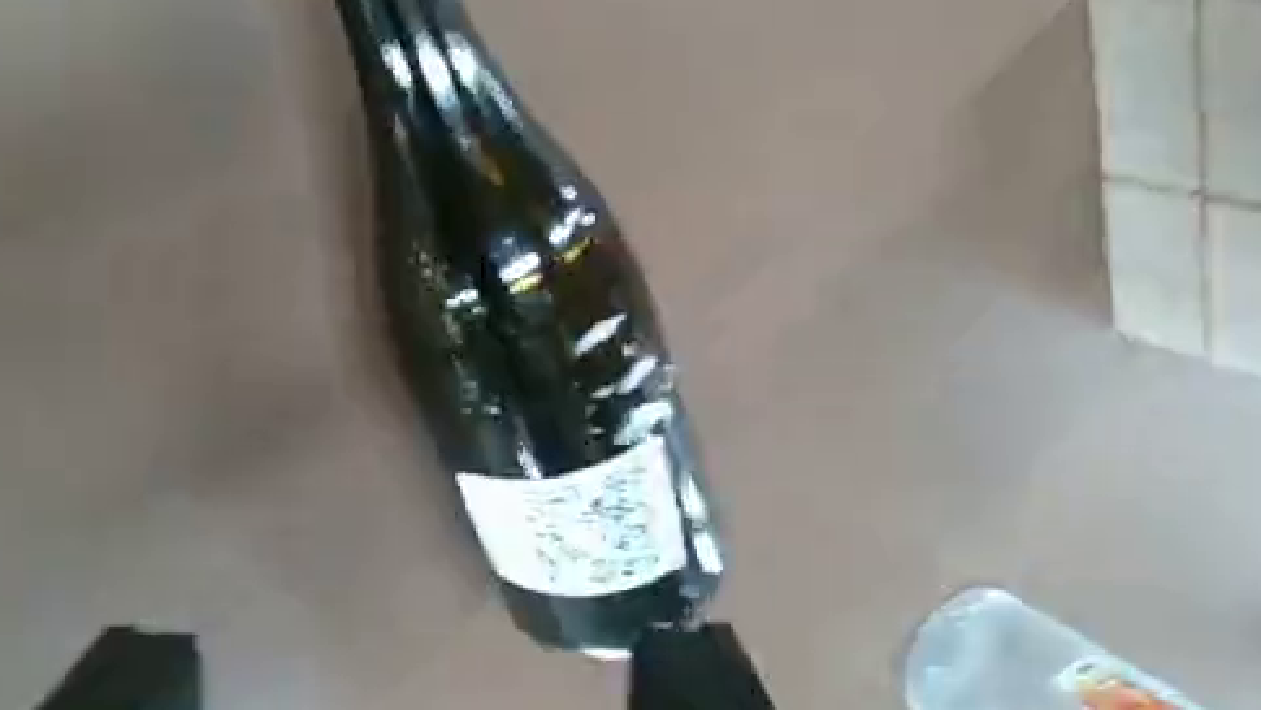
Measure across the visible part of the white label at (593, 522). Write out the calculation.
Real span ≈ 6.5 cm
Opposite edges: (482, 544), (676, 506)
Span in the image = √((676 − 482)² + (544 − 506)²) = 198 px
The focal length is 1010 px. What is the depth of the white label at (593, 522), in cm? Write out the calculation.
Depth = focal length × real span ÷ span in the image = 1010 × 6.5 ÷ 198 = 33.2 cm
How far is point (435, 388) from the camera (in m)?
0.305
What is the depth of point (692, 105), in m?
0.381
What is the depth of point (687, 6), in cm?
36.6
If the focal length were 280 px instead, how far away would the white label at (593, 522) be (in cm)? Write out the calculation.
Depth = focal length × real span ÷ span in the image = 280 × 6.5 ÷ 198 = 9.2 cm
